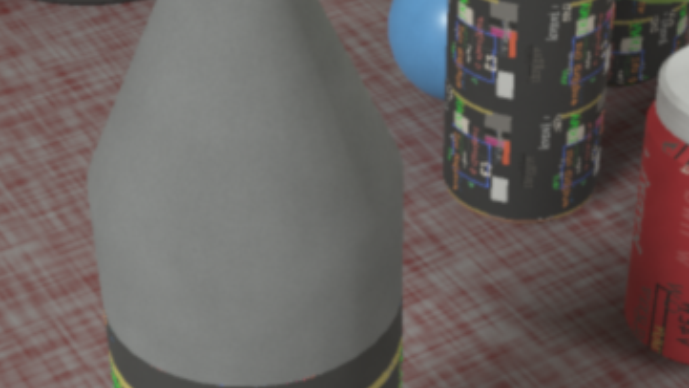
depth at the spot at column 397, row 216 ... 16.2 inches
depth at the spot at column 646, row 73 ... 30.6 inches
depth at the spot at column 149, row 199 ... 15.3 inches
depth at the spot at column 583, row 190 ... 27.5 inches
